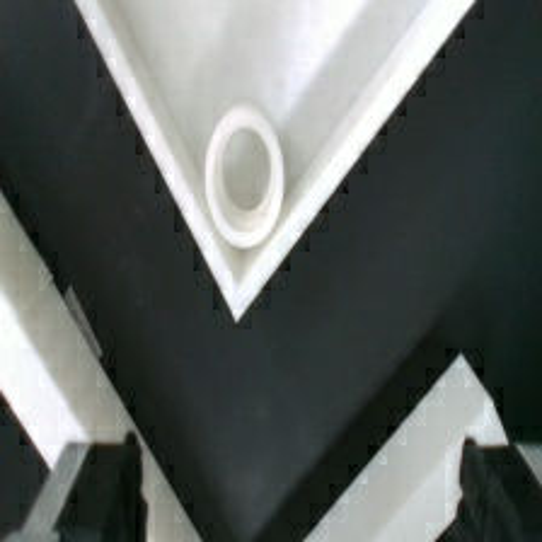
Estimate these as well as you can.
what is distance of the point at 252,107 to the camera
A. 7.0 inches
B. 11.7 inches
A
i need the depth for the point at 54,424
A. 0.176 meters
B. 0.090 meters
A
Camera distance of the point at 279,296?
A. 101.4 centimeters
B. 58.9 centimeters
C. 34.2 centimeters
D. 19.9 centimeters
D
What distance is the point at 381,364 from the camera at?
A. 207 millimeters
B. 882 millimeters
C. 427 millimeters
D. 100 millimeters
A
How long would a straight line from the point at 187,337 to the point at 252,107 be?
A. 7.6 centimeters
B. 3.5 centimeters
A
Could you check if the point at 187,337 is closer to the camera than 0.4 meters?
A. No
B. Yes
B
